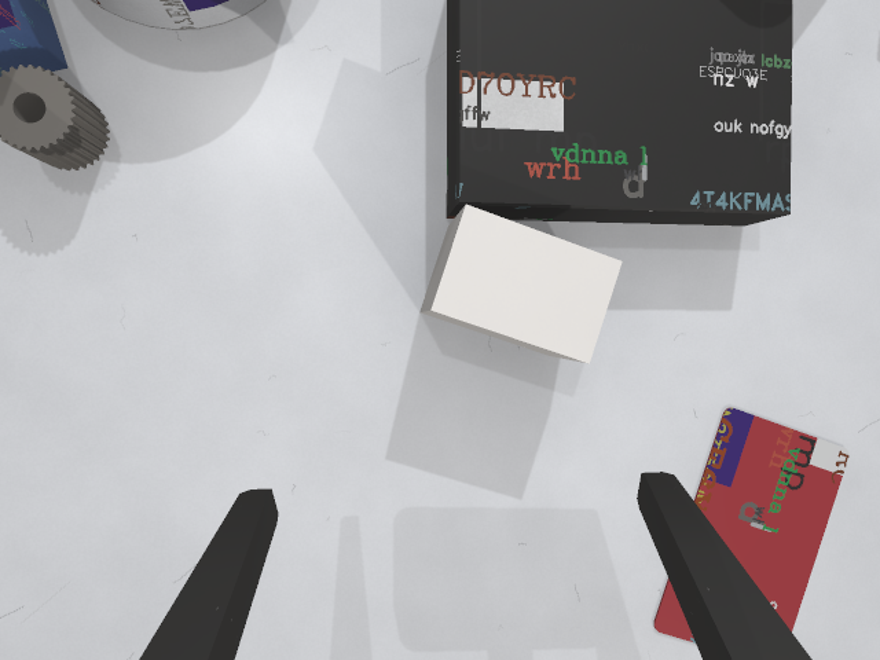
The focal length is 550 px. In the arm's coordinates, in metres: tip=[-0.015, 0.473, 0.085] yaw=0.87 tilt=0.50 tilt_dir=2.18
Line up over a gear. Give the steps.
Gear: pixel (62, 125)
Going straight down, the gripper lands at: (420, 422)
Error right in the picture ≈ -0.098 m
Error up in the picture ≈ 0.094 m
Picture right, in the arm's axes = (cos(yaw), sin(yaw)) = (cos(0.87), sin(0.87)) = (0.645, 0.764)
Picture up, in the arm's axes = (-sin(yaw), cos(yaw)) = (-0.764, 0.645)
Move = error right × picture right + error up × picture up = -0.098 × (0.645, 0.764) + 0.094 × (-0.764, 0.645) = (-0.135, -0.014) m
Target = tip + move = (-0.015, 0.473) + (-0.135, -0.014) = (-0.150, 0.459) m
Length of the move = √((-0.135)² + (-0.014)²) = 0.136 m
Lined up before moving (within 0.02 m)? 0.136 ≥ 0.02, so no
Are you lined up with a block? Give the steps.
Block: pixel (521, 285)
Going straight down, the gripper lands at: (420, 422)
Error right in the picture ≈ 0.027 m
Error up in the picture ≈ 0.044 m
Picture right, in the arm's axes = (cos(yaw), sin(yaw)) = (cos(0.87), sin(0.87)) = (0.645, 0.764)
Picture up, in the arm's axes = (-sin(yaw), cos(yaw)) = (-0.764, 0.645)
Move = error right × picture right + error up × picture up = 0.027 × (0.645, 0.764) + 0.044 × (-0.764, 0.645) = (-0.016, 0.049) m
Target = tip + move = (-0.015, 0.473) + (-0.016, 0.049) = (-0.031, 0.522) m
Length of the move = √((-0.016)² + 0.049²) = 0.052 m
Lined up (within 0.02 m)? 0.052 ≥ 0.02, so no
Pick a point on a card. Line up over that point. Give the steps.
Card: pixel (765, 509)
Going straight down, the gripper lands at: (420, 422)
Error right in the picture ≈ 0.126 m
Error up in the picture ≈ -0.041 m
Picture right, in the arm's axes = (cos(yaw), sin(yaw)) = (cos(0.87), sin(0.87)) = (0.645, 0.764)
Picture up, in the arm's axes = (-sin(yaw), cos(yaw)) = (-0.764, 0.645)
Move = error right × picture right + error up × picture up = 0.126 × (0.645, 0.764) + (-0.041) × (-0.764, 0.645) = (0.113, 0.070) m
Target = tip + move = (-0.015, 0.473) + (0.113, 0.070) = (0.098, 0.543) m
Length of the move = √(0.113² + 0.070²) = 0.133 m
Lined up before moving (within 0.02 m)? 0.133 ≥ 0.02, so no
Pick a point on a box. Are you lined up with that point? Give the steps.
Box: pixel (620, 110)
Going straight down, the gripper lands at: (420, 422)
Error right in the picture ≈ 0.065 m
Error up in the picture ≈ 0.097 m
Picture right, in the arm's axes = (cos(yaw), sin(yaw)) = (cos(0.87), sin(0.87)) = (0.645, 0.764)
Picture up, in the arm's axes = (-sin(yaw), cos(yaw)) = (-0.764, 0.645)
Move = error right × picture right + error up × picture up = 0.065 × (0.645, 0.764) + 0.097 × (-0.764, 0.645) = (-0.032, 0.112) m
Target = tip + move = (-0.015, 0.473) + (-0.032, 0.112) = (-0.047, 0.585) m
Length of the move = √((-0.032)² + 0.112²) = 0.116 m
Lined up (within 0.02 m)? 0.116 ≥ 0.02, so no
